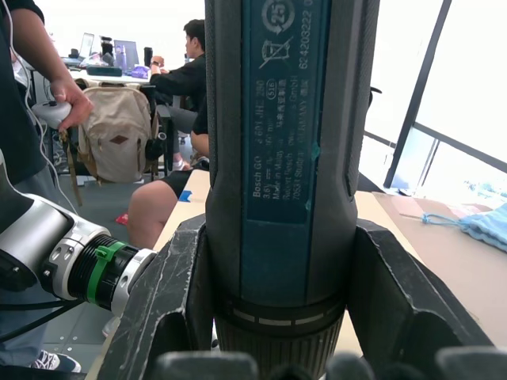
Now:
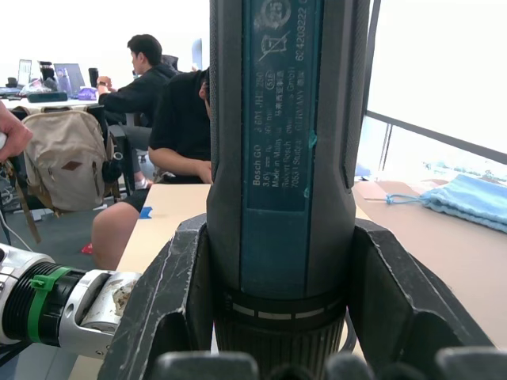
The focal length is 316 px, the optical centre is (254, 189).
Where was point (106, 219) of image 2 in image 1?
[144, 195]
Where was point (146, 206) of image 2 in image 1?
[186, 189]
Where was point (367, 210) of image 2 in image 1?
[400, 225]
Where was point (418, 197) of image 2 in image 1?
[457, 221]
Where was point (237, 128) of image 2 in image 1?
moved
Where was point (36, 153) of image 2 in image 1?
[90, 123]
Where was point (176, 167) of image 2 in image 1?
hidden
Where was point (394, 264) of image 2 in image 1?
on the gripper
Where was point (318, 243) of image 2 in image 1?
on the gripper
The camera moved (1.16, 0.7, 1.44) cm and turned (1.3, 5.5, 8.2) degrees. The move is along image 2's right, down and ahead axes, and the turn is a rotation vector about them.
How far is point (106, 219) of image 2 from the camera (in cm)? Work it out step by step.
Same point in image 1: (144, 195)
Lens distortion: small
Corrected for the turn = (144, 195) rotated by (-1.3, -5.5, -8.2) degrees = (111, 221)
Parallax in x = 111 - 106 = 5 px, too small to triangulate
Depth by eye ~ 97.4 cm
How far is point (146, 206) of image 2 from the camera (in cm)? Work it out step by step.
Same point in image 1: (186, 189)
Lens distortion: small
Corrected for the turn = (186, 189) rotated by (-1.3, -5.5, -8.2) degrees = (155, 208)
Parallax in x = 155 - 146 = 9 px, too small to triangulate
Depth by eye ~ 54.8 cm
